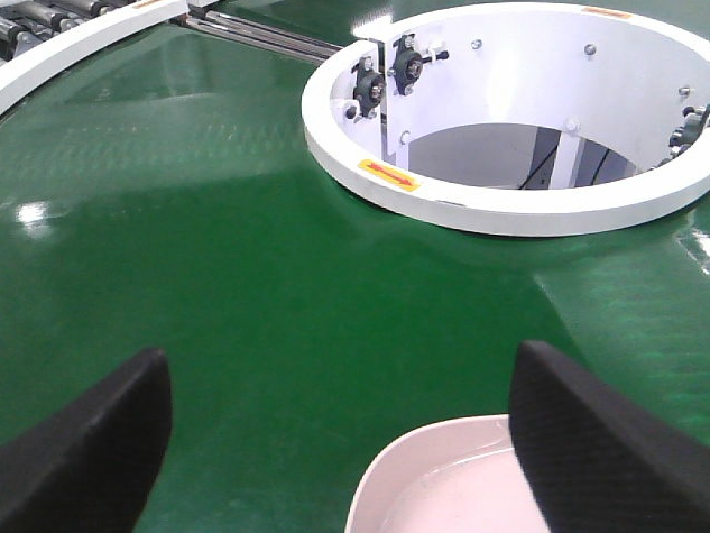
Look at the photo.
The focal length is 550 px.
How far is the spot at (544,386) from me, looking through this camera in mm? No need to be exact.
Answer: The estimated depth of the spot at (544,386) from the camera is 105 millimetres.
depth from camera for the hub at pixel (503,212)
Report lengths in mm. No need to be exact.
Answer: From where the picture was taken, the hub at pixel (503,212) is about 564 millimetres away.
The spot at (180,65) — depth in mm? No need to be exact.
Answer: The camera sees the spot at (180,65) at a depth of 984 millimetres.
